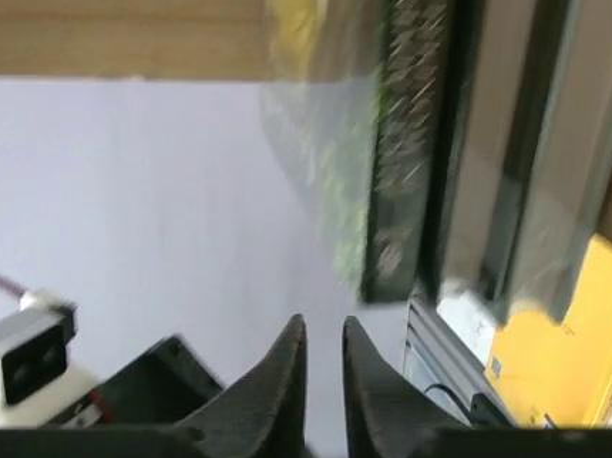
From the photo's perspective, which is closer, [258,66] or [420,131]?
[420,131]

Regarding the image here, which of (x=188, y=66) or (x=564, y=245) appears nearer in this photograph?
(x=564, y=245)

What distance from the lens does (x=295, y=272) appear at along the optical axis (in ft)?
2.427

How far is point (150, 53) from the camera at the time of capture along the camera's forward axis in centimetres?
22.9

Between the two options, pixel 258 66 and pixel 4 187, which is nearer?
pixel 258 66

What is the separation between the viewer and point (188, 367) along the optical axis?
347mm

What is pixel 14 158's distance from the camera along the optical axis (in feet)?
2.052

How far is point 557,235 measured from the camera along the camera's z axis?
0.114m

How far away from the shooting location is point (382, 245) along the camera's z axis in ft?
0.358

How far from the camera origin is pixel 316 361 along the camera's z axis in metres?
0.795

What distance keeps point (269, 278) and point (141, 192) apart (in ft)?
0.637

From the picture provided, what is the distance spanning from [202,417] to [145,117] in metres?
0.594

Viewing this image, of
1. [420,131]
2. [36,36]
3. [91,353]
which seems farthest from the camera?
[91,353]

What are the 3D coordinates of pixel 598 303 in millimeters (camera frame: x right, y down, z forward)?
(214, 55, 395)

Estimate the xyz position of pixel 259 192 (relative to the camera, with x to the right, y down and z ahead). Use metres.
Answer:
(-0.056, -0.044, 0.692)

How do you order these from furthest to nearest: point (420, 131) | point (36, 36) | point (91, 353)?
point (91, 353)
point (36, 36)
point (420, 131)

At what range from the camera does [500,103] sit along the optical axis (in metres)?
0.101

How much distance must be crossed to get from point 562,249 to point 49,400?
293 millimetres

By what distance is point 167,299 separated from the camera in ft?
2.354

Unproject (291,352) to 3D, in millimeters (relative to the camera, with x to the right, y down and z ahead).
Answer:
(-3, 26, 116)

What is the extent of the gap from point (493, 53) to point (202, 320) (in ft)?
2.230

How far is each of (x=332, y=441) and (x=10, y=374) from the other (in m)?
0.647

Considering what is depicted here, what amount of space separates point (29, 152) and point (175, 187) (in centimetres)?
16.0
